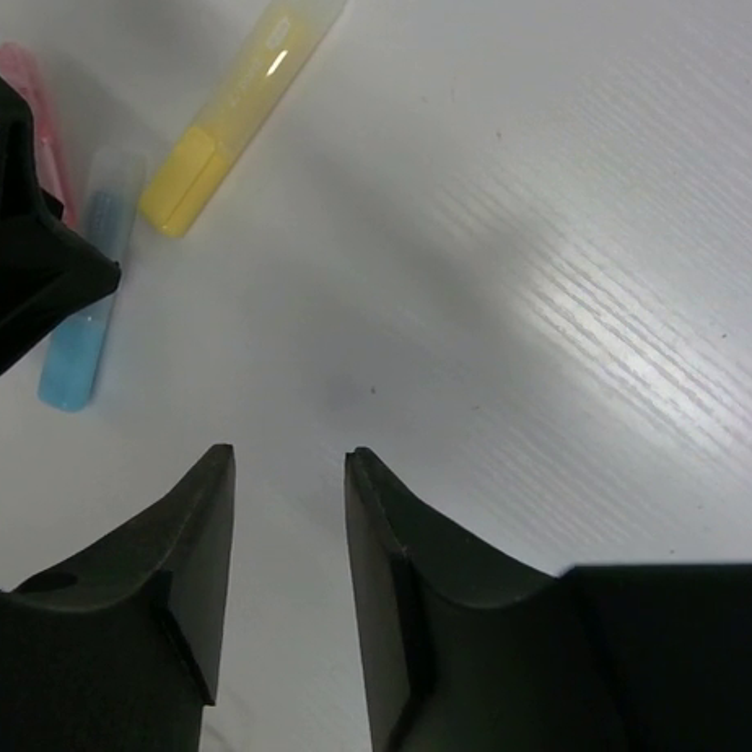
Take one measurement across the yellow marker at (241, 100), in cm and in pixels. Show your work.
Actual size ≈ 2.2 cm
Edges: (218, 85), (265, 117)
Size in pixels = √((265 − 218)² + (117 − 85)²) = 57 px
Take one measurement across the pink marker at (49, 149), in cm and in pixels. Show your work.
Actual size ≈ 8.0 cm
Edges: (6, 42), (78, 219)
Size in pixels = √((78 − 6)² + (219 − 42)²) = 191 px
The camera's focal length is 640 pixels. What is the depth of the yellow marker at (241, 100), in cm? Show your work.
Depth = focal length × actual size ÷ size in pixels = 640 × 2.2 ÷ 57 = 24.7 cm
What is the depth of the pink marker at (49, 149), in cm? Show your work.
Depth = focal length × actual size ÷ size in pixels = 640 × 8.0 ÷ 191 = 26.8 cm
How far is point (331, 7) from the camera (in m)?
0.242
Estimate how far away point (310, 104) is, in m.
0.251
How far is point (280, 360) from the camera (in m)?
0.270
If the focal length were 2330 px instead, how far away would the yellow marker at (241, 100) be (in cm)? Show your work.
Depth = focal length × actual size ÷ size in pixels = 2330 × 2.2 ÷ 57 = 89.9 cm
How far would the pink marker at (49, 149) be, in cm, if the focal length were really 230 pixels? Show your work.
Depth = focal length × actual size ÷ size in pixels = 230 × 8.0 ÷ 191 = 9.6 cm
